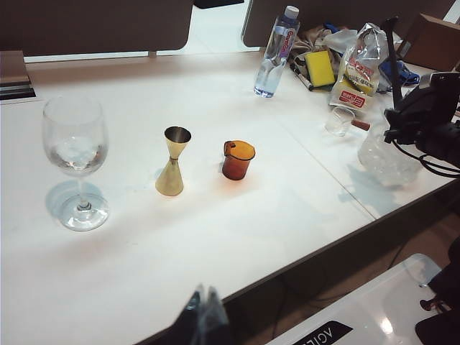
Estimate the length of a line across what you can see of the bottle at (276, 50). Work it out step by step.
True size ≈ 5.8 cm
Edges: (267, 47), (288, 55)
Size in pixels = √((288 − 267)² + (55 − 47)²) = 22 px
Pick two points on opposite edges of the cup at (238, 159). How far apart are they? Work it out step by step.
True size ≈ 8.1 cm
Edges: (237, 180), (240, 140)
Size in pixels = √((240 − 237)² + (180 − 140)²) = 40 px
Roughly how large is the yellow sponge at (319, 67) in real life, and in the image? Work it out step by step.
True size ≈ 10.2 cm
Edges: (315, 53), (324, 85)
Size in pixels = √((324 − 315)² + (85 − 53)²) = 33 px
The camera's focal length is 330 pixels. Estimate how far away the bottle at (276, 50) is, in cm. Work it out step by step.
Distance from the camera = focal length × true size / size in pixels = 330 × 5.8 / 22 = 87.0 cm
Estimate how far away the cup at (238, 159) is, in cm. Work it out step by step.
Distance from the camera = focal length × true size / size in pixels = 330 × 8.1 / 40 = 66.8 cm
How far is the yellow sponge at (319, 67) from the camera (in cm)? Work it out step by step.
Distance from the camera = focal length × true size / size in pixels = 330 × 10.2 / 33 = 102.0 cm
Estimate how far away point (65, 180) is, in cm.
57.0
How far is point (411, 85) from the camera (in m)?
1.225
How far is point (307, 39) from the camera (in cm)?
110.0
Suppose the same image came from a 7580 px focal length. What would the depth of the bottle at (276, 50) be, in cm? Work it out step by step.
Distance from the camera = focal length × true size / size in pixels = 7580 × 5.8 / 22 = 1998.4 cm
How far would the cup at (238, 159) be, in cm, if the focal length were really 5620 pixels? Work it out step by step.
Distance from the camera = focal length × true size / size in pixels = 5620 × 8.1 / 40 = 1138.0 cm
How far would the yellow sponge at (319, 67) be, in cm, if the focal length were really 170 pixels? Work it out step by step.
Distance from the camera = focal length × true size / size in pixels = 170 × 10.2 / 33 = 52.5 cm
